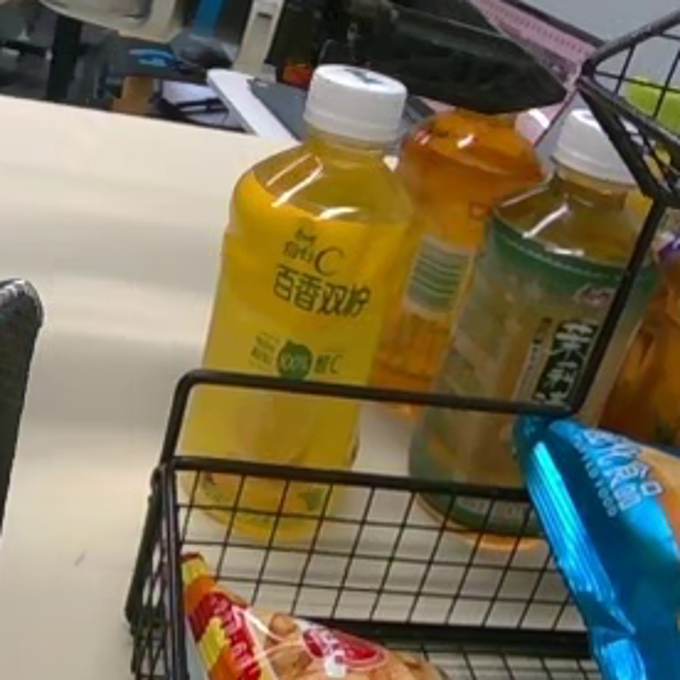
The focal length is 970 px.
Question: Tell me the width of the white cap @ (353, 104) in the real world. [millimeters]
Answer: around 30 mm

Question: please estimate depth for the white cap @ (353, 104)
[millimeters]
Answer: around 301 mm

